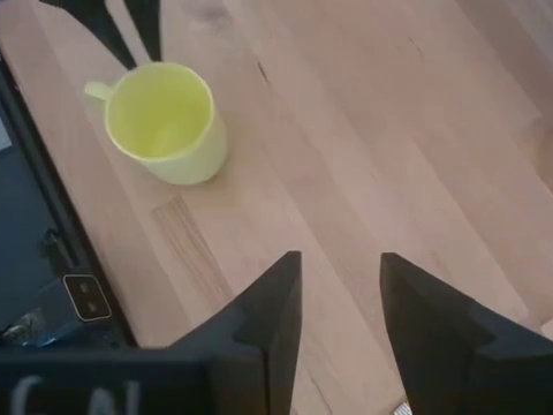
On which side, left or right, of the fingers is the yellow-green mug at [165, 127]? left
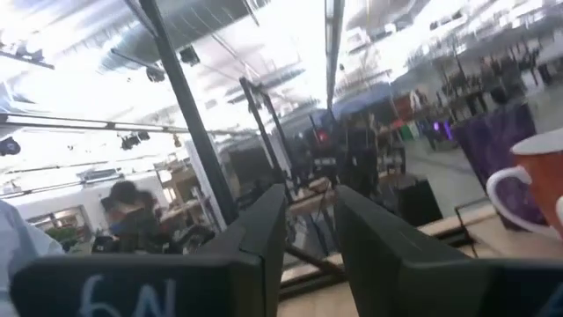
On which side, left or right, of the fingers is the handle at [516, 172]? right
